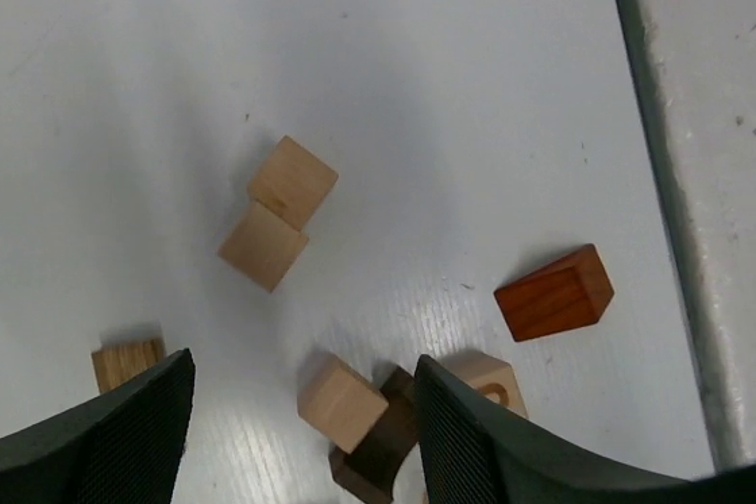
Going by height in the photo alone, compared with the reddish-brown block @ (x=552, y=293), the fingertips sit lower.
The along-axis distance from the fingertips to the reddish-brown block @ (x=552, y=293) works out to 84 mm.
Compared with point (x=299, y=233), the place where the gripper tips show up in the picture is lower.
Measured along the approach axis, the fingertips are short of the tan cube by 36 mm.
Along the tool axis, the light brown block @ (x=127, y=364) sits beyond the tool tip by 52 mm.
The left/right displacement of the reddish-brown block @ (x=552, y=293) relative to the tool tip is 115 mm right.
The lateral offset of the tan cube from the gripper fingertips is 14 mm right.
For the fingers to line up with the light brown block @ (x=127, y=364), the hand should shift 85 mm left.
